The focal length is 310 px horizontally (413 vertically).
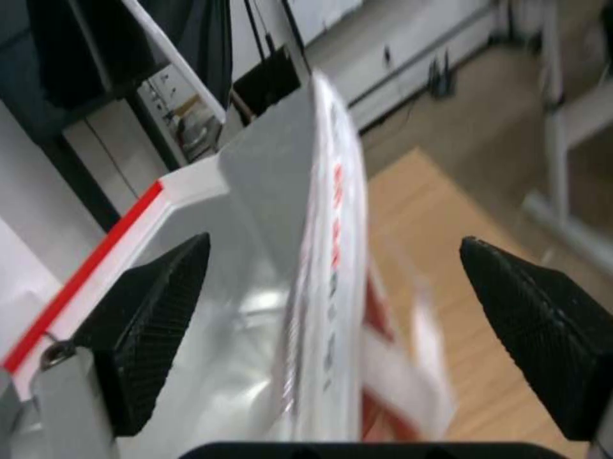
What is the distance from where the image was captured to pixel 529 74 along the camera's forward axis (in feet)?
6.417

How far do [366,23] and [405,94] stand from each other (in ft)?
1.928

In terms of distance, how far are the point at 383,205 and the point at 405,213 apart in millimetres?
59

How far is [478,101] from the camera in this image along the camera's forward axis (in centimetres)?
207.7

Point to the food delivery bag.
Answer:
(280,318)

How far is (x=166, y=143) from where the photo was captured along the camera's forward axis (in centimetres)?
123.0

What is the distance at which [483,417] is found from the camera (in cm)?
30.1

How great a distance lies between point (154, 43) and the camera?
1.031m

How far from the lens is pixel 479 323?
1.180 feet

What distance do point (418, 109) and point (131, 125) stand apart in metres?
2.097

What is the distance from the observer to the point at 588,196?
1222 millimetres

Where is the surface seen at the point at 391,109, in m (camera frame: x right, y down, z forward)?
(0.752, -0.816, 2.751)

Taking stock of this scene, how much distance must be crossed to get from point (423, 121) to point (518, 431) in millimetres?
2275

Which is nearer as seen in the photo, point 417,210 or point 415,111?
point 417,210

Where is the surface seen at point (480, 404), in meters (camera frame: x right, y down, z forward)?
(0.175, 0.131, 0.309)

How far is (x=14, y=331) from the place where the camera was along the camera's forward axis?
29.57 inches

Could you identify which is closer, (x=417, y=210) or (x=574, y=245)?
(x=417, y=210)
